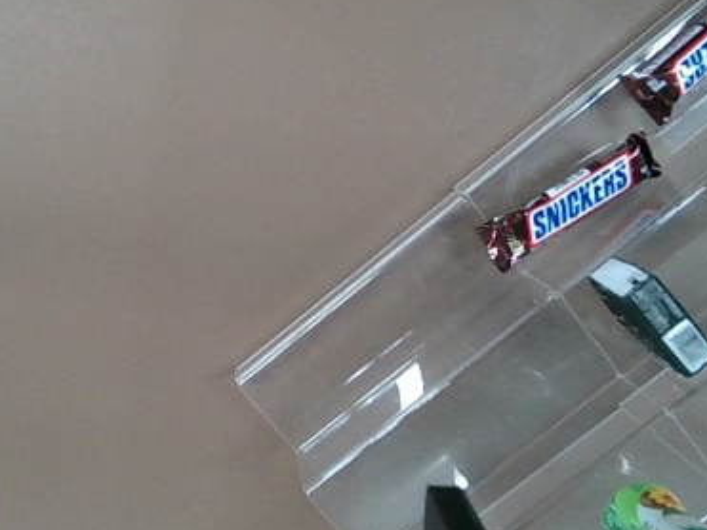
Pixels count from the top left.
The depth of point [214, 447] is 61 centimetres.
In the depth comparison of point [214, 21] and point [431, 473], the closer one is point [214, 21].
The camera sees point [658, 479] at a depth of 62 centimetres.
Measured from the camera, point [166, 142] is 56 centimetres away.
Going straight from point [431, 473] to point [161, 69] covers 40 centimetres.
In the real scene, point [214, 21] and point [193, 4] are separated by 2 centimetres, point to point.
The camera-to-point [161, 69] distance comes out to 55 centimetres.
